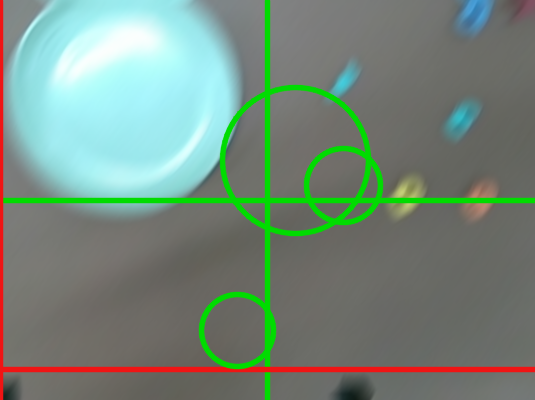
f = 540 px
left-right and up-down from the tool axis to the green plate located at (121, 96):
left 7.1 centimetres; up 12.0 centimetres
